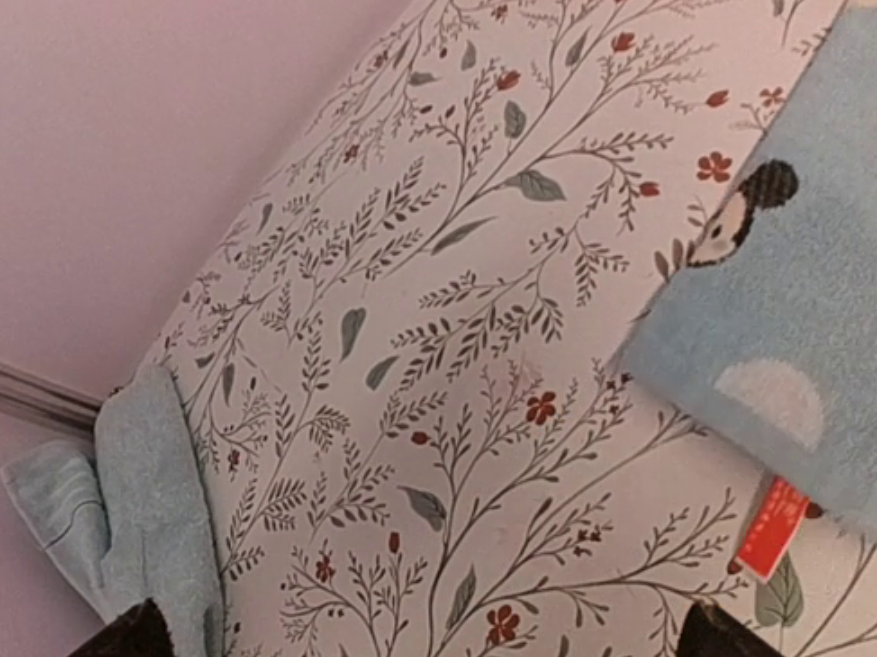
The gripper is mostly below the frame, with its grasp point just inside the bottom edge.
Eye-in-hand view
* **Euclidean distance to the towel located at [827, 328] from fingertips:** 17.8 centimetres
